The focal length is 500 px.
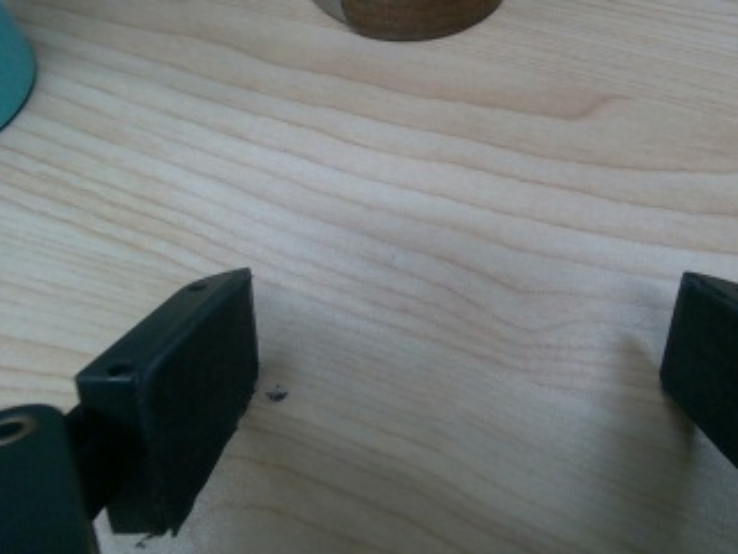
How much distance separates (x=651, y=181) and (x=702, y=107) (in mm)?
31

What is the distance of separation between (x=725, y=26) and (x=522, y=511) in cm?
15.1

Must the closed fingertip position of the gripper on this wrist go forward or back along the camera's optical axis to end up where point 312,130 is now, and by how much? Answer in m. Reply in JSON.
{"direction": "forward", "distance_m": 0.022}

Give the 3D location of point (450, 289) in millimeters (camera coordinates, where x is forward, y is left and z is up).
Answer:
(109, -18, -3)

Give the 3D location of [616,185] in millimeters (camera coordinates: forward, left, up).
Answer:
(117, -61, 22)

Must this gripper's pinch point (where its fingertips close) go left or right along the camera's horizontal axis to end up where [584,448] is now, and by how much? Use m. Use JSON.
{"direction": "right", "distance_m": 0.023}

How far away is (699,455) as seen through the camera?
8.9 centimetres

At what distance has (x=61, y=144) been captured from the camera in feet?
0.450

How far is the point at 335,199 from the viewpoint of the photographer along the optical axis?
12.2cm

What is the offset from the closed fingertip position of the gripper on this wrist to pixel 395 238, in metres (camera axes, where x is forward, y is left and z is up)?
(0.005, 0.012, 0.015)

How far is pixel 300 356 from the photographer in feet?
0.344

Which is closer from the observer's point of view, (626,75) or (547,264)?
(547,264)

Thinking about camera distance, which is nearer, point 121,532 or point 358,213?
point 121,532

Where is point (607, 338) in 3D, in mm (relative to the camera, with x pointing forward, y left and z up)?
(101, -50, -13)

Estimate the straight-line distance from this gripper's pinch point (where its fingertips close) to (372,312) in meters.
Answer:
0.018

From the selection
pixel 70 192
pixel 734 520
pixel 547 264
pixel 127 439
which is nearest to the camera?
pixel 127 439

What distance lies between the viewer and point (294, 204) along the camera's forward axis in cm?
12.3

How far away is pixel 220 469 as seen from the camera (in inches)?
3.78

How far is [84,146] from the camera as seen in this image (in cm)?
13.6

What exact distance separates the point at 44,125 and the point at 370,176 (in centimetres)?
9.0

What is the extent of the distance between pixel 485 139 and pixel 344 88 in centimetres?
4.2

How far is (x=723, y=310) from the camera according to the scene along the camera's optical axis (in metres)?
0.071

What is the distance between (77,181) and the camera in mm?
131

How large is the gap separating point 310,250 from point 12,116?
94 millimetres

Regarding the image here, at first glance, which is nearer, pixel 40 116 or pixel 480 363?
pixel 480 363

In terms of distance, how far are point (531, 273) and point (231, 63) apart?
10.4 centimetres

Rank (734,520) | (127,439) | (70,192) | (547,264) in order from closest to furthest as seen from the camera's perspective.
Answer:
1. (127,439)
2. (734,520)
3. (547,264)
4. (70,192)
